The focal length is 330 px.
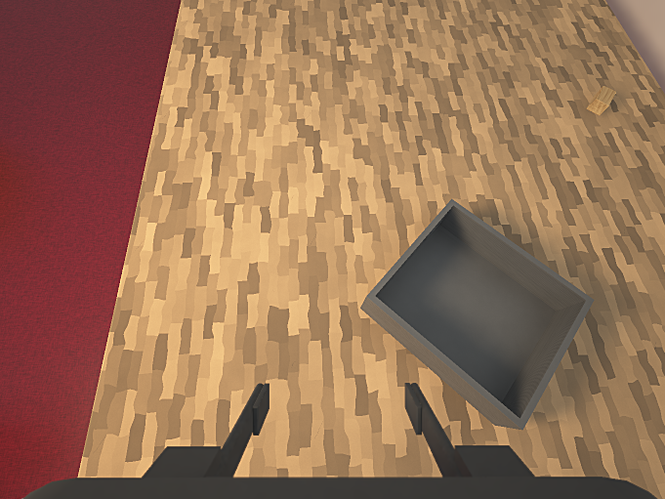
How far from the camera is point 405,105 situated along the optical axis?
472mm

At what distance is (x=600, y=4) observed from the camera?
1.958ft

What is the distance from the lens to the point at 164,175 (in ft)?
1.330

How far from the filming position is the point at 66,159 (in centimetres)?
146.9

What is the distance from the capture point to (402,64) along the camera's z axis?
50.6 cm

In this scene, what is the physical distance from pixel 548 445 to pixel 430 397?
0.113 metres

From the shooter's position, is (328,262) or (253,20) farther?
(253,20)

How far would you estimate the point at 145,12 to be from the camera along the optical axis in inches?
74.42

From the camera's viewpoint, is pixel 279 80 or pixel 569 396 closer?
pixel 569 396

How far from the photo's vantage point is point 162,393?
31.1 centimetres

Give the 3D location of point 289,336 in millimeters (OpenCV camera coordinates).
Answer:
(-43, 87, 337)

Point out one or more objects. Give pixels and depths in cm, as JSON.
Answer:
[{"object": "block", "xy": [602, 101], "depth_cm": 46.9}, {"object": "tray", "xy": [479, 313], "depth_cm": 35.3}]

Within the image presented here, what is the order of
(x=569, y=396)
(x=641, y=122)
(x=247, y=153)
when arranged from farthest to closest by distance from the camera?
(x=641, y=122) → (x=247, y=153) → (x=569, y=396)

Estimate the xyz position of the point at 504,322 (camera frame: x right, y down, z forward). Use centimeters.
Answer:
(18.0, 7.7, 35.1)

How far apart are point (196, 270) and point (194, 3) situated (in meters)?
0.466

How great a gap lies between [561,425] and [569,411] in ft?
0.053

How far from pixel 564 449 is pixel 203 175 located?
0.473 metres

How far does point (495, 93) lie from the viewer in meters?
0.491
